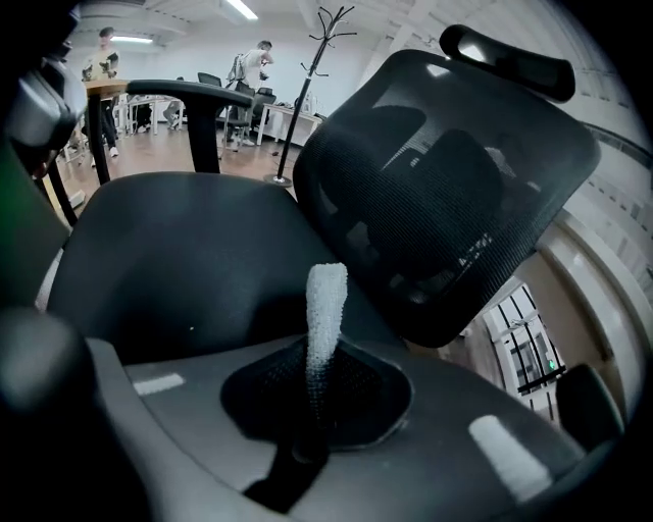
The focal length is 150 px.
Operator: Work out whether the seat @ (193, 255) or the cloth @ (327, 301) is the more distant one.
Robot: the seat
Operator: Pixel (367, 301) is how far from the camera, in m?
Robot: 0.249 meters
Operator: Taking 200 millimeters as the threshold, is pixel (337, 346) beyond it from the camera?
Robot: nope
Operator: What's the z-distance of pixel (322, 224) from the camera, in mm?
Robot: 324 millimeters
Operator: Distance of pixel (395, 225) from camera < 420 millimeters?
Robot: yep
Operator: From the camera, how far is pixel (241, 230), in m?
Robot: 0.216 meters
